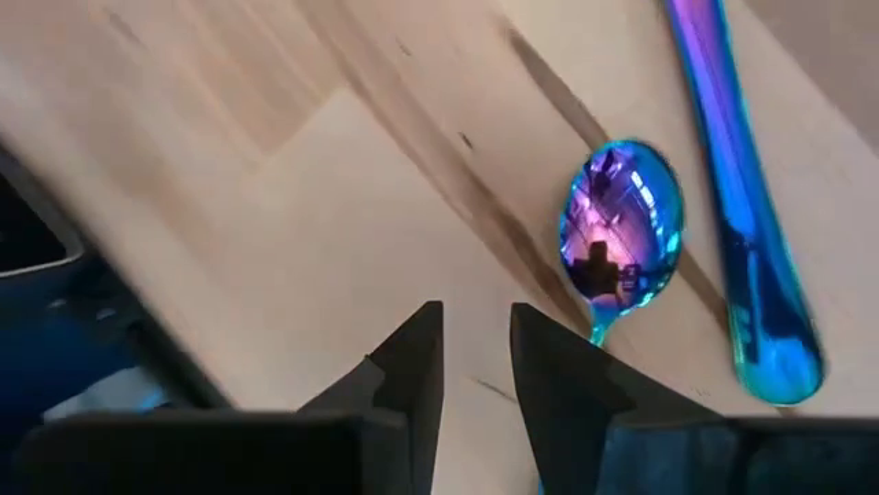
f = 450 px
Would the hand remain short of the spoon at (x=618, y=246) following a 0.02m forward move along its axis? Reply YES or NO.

NO

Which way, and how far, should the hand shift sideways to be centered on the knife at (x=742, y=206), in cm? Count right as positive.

6.6

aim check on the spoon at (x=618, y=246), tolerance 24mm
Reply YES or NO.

NO

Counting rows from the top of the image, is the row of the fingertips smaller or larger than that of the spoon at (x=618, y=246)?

larger

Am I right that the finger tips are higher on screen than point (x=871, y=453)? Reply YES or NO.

YES

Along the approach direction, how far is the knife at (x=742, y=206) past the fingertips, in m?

0.011

